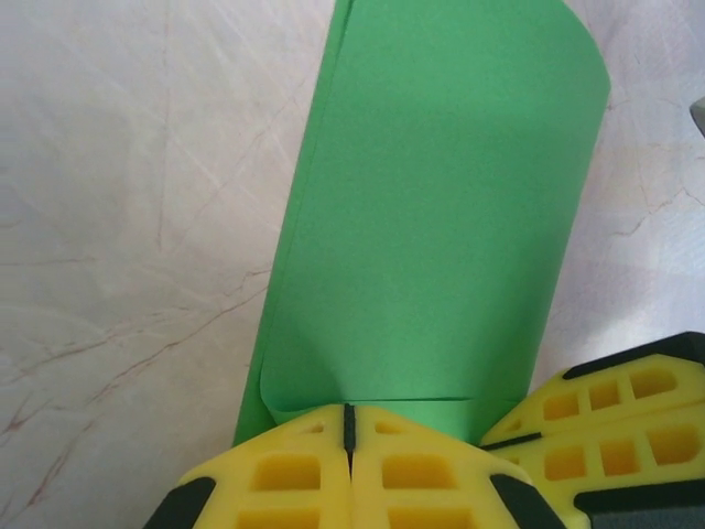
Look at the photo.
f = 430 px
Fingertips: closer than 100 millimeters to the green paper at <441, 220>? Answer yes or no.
yes
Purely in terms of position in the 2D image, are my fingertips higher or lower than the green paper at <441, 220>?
lower
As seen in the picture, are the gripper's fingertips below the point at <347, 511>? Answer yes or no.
no
